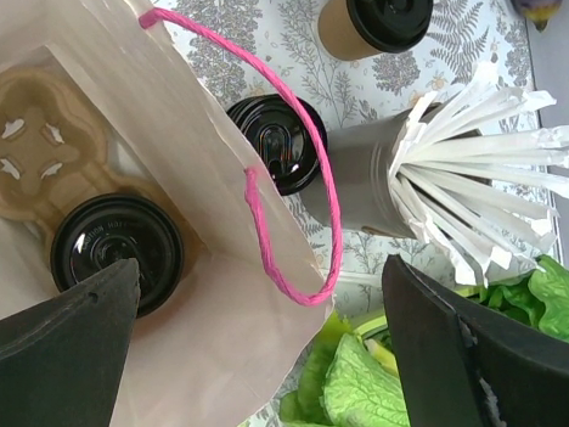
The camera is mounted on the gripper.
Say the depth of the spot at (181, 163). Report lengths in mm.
303
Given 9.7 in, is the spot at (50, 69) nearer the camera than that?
No
